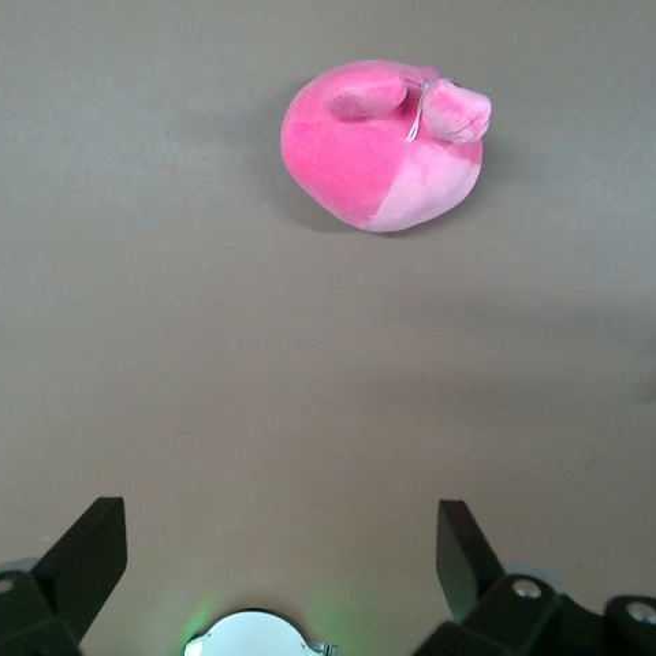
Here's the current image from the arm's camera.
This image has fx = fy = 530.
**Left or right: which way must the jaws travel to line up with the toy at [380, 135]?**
right

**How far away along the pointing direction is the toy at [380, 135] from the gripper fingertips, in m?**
0.26

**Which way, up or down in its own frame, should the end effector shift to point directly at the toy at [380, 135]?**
up

